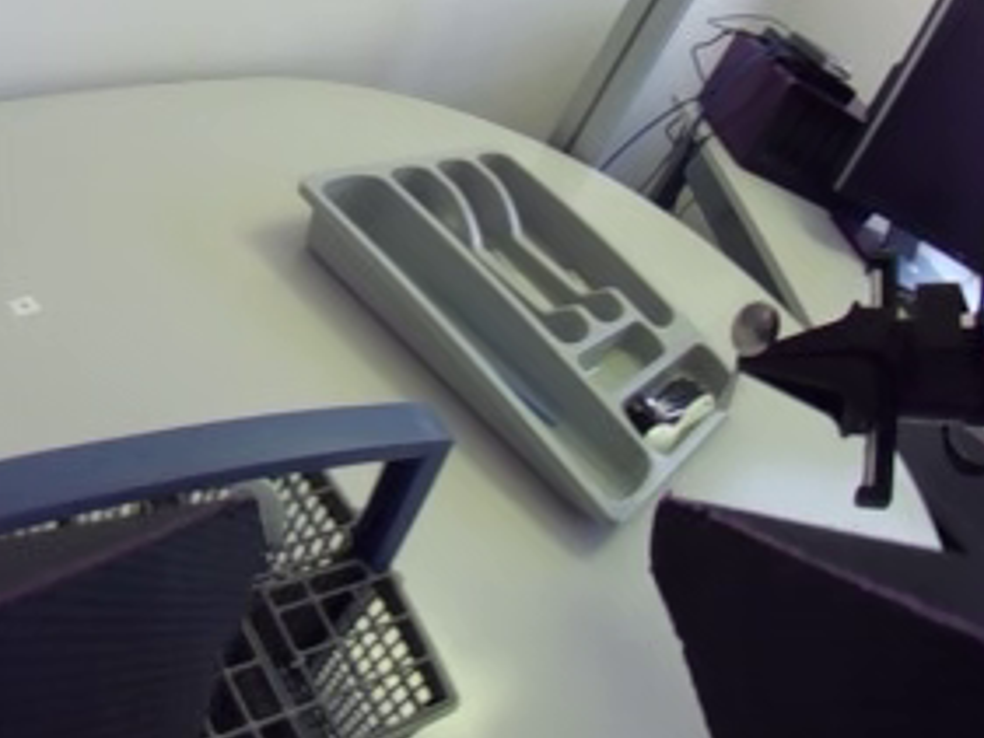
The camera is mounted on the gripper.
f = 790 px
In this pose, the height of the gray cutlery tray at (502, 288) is 6 cm.
